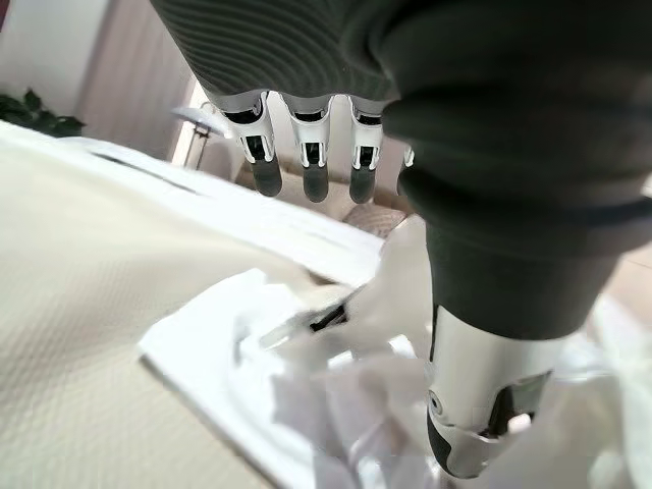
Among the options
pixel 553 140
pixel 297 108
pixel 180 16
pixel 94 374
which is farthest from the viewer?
pixel 297 108

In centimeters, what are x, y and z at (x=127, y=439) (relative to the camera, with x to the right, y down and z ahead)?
(-5.1, 4.5, 7.9)

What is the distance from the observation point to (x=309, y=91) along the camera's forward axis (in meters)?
0.085

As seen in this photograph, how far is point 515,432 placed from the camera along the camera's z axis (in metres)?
0.071

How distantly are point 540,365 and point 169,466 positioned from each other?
87 mm

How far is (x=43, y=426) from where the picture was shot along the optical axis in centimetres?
7.4

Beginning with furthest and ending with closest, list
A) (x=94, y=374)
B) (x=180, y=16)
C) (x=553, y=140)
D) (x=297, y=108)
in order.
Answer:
(x=297, y=108), (x=94, y=374), (x=180, y=16), (x=553, y=140)

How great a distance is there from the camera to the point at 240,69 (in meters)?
0.079

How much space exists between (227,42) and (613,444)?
0.185 metres

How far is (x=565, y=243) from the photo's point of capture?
4.7 centimetres

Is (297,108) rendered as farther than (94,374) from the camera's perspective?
Yes

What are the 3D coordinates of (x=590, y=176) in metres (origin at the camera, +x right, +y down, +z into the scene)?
(0.036, -0.012, 0.044)

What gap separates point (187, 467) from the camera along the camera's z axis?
0.260ft

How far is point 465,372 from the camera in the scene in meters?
0.067

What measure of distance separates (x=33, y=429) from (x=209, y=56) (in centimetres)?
9.6

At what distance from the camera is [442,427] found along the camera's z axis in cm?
7.7

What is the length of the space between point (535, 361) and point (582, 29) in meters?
0.054

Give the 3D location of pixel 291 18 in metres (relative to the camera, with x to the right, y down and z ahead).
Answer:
(-0.008, -0.046, 0.061)

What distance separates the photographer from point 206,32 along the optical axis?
0.068 meters

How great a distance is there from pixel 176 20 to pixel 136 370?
0.313 feet

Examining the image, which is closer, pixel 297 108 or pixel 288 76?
pixel 288 76

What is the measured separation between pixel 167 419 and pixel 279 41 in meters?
0.100

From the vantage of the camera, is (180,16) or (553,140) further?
(180,16)
